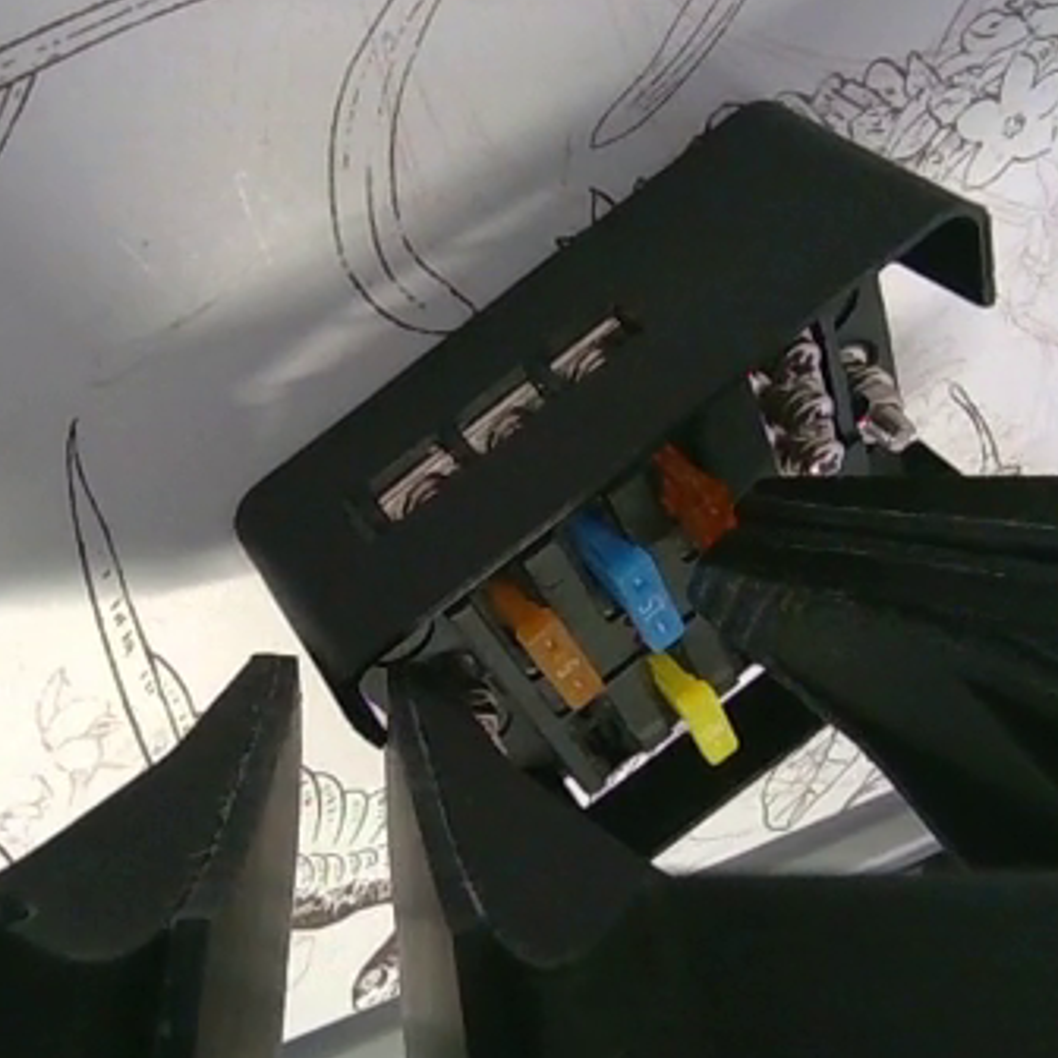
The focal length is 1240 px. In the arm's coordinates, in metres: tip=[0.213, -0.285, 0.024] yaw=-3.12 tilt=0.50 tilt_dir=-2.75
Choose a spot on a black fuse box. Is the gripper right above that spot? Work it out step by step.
Black fuse box: pixel (716, 307)
Spot straight below the gripper: (239, 587)
Offset right in the picture: about 0.049 m
Offset up in the picture: about 0.042 m
Picture right, in the arm's axes = (cos(yaw), sin(yaw)) = (cos(-3.12), sin(-3.12)) = (-1.000, -0.022)
Picture up, in the arm's axes = (-sin(yaw), cos(yaw)) = (0.022, -1.000)
Move = offset right * picture right + offset up * picture up = 0.049 * (-1.000, -0.022) + 0.042 * (0.022, -1.000) = (-0.048, -0.043) m
Target = tip + move = (0.213, -0.285) + (-0.048, -0.043) = (0.165, -0.328) m
Length of the move = sqrt((-0.048)^2 + (-0.043)^2) = 0.064 m
Lined up (within 0.02 m)? 0.064 >= 0.02, so no
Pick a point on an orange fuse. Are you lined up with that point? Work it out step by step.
Orange fuse: pixel (533, 625)
Spot straight below the gripper: (239, 587)
Offset right in the picture: about 0.025 m
Offset up in the picture: about 0.008 m (as if seen from straight overhead; perspective puts the point's pixel below the landing spot)
Picture right, in the arm's axes = (cos(yaw), sin(yaw)) = (cos(-3.12), sin(-3.12)) = (-1.000, -0.022)
Picture up, in the arm's axes = (-sin(yaw), cos(yaw)) = (0.022, -1.000)
Move = offset right * picture right + offset up * picture up = 0.025 * (-1.000, -0.022) + 0.008 * (0.022, -1.000) = (-0.025, -0.009) m
Target = tip + move = (0.213, -0.285) + (-0.025, -0.009) = (0.188, -0.294) m
Length of the move = sqrt((-0.025)^2 + (-0.009)^2) = 0.027 m
Lined up (within 0.02 m)? 0.027 >= 0.02, so no
